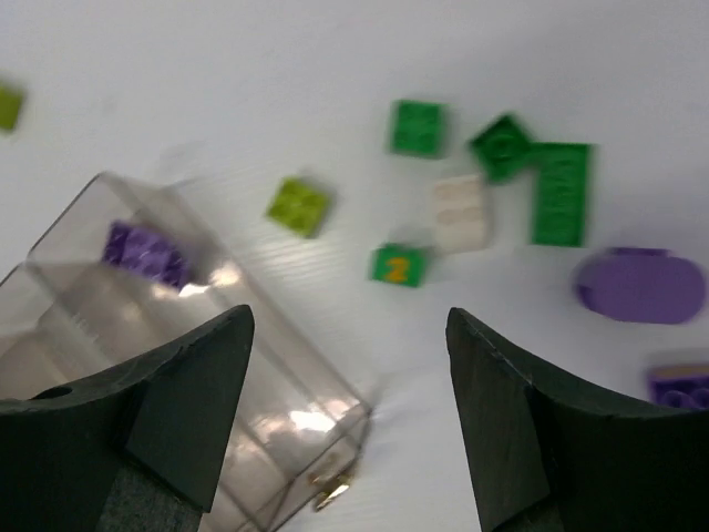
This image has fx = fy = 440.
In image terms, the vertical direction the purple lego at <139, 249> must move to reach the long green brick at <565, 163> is up.
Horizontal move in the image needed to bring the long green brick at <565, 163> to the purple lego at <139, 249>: left.
